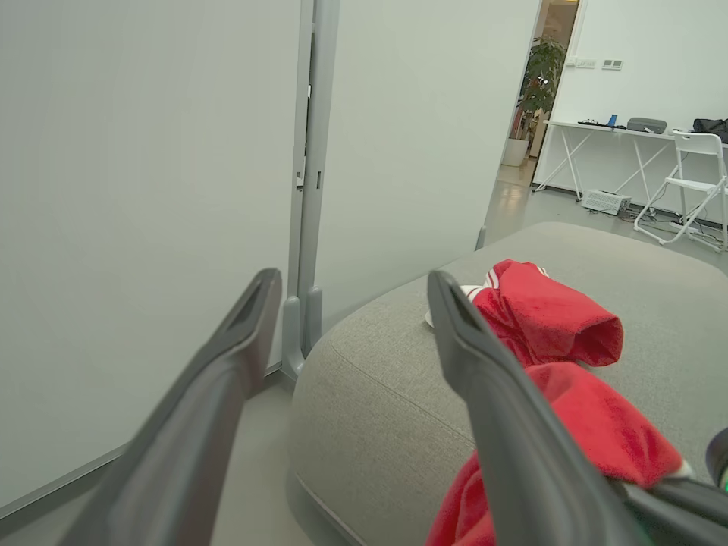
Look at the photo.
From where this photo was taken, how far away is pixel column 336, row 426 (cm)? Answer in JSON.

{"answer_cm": 46.3}

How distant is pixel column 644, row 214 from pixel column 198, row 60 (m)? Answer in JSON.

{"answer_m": 3.980}

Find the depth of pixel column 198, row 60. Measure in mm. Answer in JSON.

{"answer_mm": 470}

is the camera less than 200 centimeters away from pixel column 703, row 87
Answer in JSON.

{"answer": false}

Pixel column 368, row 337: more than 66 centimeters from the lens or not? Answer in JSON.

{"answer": false}

